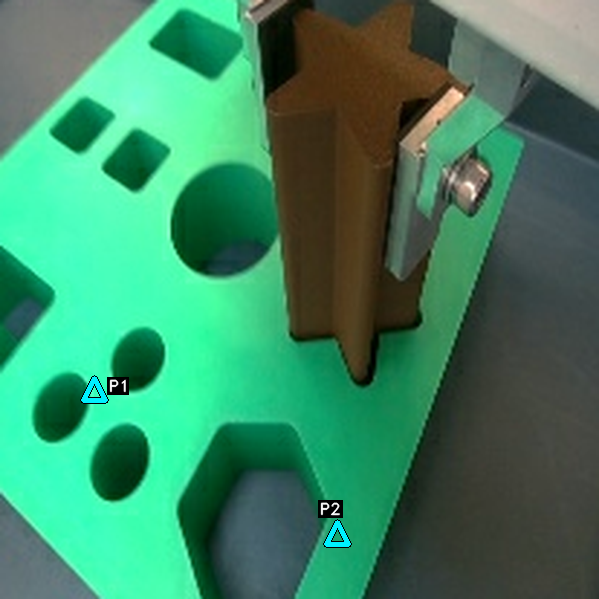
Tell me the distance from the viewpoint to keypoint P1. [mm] 180
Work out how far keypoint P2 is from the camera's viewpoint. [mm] 155
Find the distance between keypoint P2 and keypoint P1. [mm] 102
